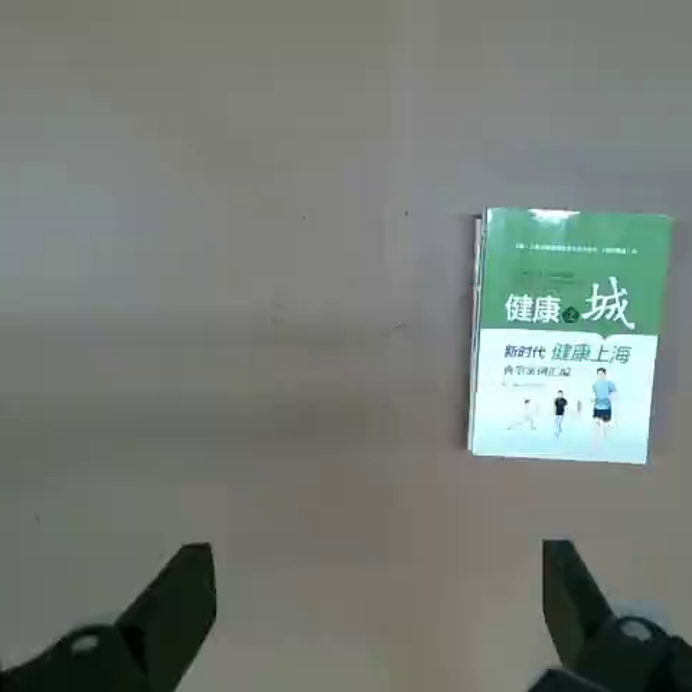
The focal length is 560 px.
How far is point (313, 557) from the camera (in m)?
0.608
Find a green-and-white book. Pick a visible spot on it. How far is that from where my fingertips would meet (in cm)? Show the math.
Where the fingertips would meet: pixel (383, 544), depth ≈ 15.6 cm
Green-and-white book: pixel (570, 335), depth ≈ 53.5 cm
Ahead = object depth - fingertip depth = 53.5 - 15.6 = 37.9 cm
Right of the fingertips ≈ 15.8 cm
Down from the fingertips ≈ -6.7 cm
Distance = √(ahead² + right² + down²) = √(37.9² + 15.8² + (-6.7)²) = 41.6 cm
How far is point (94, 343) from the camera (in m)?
0.577
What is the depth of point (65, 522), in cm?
60.3
